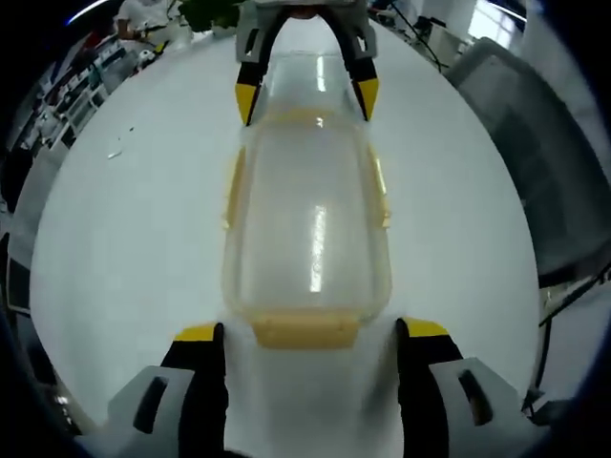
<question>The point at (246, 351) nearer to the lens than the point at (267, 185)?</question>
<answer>Yes</answer>
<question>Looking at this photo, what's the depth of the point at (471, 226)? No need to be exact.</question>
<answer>14 centimeters</answer>
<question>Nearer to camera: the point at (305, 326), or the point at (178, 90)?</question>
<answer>The point at (305, 326)</answer>
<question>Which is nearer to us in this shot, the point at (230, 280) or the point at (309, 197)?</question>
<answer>The point at (230, 280)</answer>
